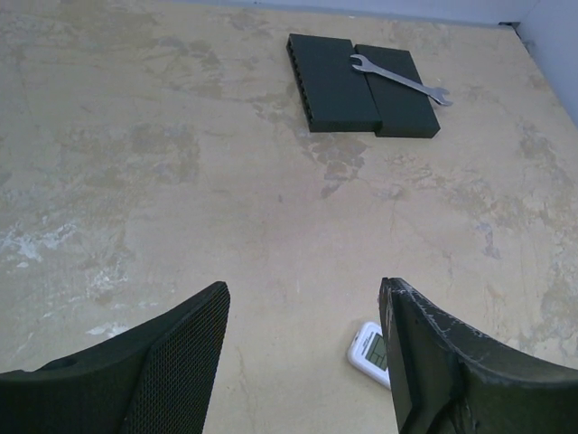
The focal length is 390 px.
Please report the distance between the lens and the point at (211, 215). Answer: 43.9 centimeters
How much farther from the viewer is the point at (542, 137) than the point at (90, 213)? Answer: 24.4 centimeters
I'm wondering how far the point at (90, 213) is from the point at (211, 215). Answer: 11.7 centimeters
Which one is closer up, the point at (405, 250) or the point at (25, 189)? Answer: the point at (25, 189)
